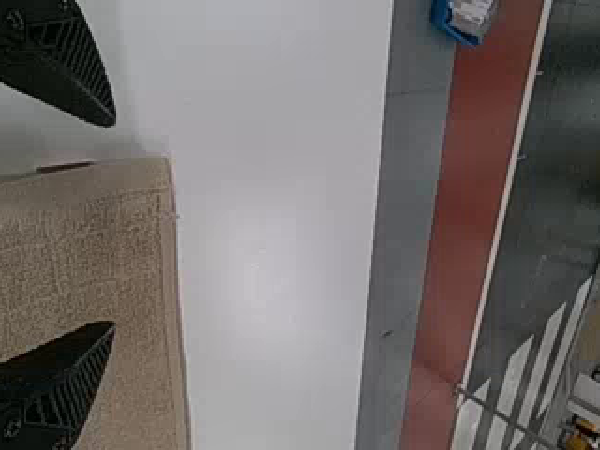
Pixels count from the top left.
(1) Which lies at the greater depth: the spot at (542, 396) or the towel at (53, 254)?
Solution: the spot at (542, 396)
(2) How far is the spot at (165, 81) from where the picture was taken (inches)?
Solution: 8.5 inches
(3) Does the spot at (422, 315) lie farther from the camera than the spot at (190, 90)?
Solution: yes
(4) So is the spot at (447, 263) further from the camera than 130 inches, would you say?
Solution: no
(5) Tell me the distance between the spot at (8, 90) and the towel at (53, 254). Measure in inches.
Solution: 3.1 inches
